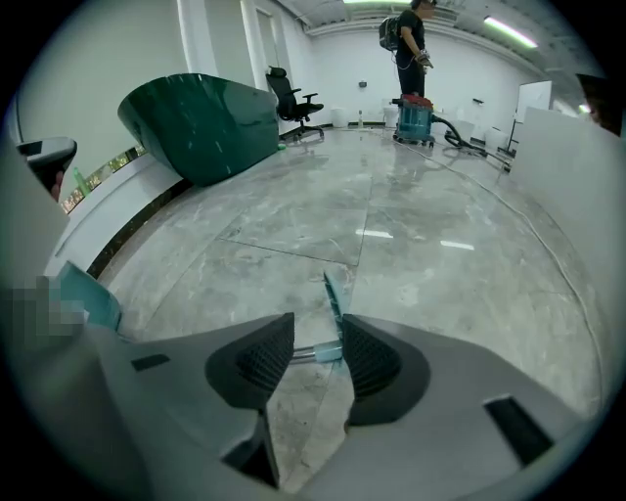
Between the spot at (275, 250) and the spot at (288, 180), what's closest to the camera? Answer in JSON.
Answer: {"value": "spot at (275, 250)"}
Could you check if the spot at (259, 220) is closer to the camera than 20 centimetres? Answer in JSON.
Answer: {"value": false}
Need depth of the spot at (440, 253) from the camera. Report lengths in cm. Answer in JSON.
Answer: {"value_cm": 25.3}
